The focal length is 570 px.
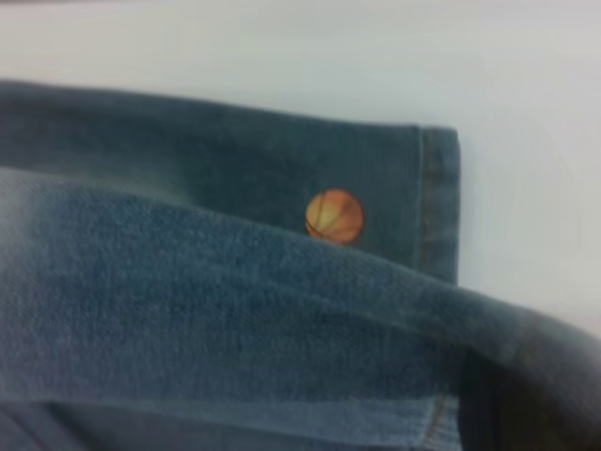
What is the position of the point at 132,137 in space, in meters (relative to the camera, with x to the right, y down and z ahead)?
(-0.090, -0.052, 0.320)

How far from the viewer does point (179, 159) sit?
12.26 inches

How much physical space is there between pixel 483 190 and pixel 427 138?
0.128 ft

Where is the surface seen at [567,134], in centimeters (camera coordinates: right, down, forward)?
(13.4, -4.7, 28.4)

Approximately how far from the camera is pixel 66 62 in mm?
352

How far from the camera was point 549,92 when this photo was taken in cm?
29.2

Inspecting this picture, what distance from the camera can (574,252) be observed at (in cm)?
26.5

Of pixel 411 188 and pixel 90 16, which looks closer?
pixel 411 188

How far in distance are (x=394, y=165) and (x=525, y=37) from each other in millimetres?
98

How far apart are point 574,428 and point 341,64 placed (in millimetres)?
248

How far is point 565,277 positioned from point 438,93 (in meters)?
0.113

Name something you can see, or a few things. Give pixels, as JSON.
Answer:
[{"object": "printed leg", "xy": [335, 216]}, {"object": "plain leg", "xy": [236, 311]}]

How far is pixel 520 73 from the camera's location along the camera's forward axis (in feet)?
0.976

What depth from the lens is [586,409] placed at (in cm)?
10.5

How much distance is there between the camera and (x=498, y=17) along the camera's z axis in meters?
0.309

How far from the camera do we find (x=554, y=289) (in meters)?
0.262
